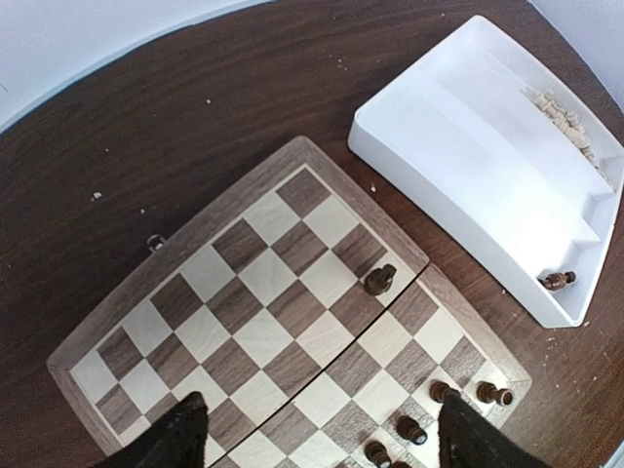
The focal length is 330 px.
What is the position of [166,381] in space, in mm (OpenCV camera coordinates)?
(-108, 97, 199)

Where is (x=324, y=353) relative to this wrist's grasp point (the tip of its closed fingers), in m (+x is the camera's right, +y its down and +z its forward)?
(0.001, 0.021, 0.122)

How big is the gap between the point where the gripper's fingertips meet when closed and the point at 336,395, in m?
0.126

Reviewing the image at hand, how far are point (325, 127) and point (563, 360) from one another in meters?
0.328

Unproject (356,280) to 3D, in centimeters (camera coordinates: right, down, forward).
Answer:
(2.5, 2.6, 23.0)

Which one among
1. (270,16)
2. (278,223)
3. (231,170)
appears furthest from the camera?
(270,16)

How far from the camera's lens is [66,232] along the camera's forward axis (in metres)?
0.241

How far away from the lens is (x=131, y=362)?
0.200m

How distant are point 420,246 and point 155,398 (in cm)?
23.9

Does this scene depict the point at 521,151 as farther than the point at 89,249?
Yes

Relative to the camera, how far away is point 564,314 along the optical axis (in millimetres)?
222

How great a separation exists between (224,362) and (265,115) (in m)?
0.216

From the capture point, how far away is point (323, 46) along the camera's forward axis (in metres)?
0.319

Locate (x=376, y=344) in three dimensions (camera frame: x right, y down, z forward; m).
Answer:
(0.039, 0.070, 0.219)

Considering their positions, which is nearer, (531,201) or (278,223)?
(278,223)

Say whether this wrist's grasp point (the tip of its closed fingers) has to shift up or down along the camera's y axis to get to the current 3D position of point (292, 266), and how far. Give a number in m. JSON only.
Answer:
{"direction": "up", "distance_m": 0.037}

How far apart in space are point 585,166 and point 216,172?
393 millimetres

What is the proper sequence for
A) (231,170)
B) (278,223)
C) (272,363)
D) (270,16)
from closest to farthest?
(272,363) < (278,223) < (231,170) < (270,16)

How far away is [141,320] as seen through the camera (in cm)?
20.8

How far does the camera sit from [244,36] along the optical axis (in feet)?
1.033

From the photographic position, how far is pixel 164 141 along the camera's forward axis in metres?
0.272

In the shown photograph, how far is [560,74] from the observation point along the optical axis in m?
0.363

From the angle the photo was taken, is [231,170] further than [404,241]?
Yes

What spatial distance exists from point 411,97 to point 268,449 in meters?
0.336

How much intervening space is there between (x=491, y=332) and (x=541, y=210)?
15.3 centimetres

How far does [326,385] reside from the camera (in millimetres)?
209

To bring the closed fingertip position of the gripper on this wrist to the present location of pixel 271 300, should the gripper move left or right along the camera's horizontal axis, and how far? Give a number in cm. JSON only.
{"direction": "left", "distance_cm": 3.5}
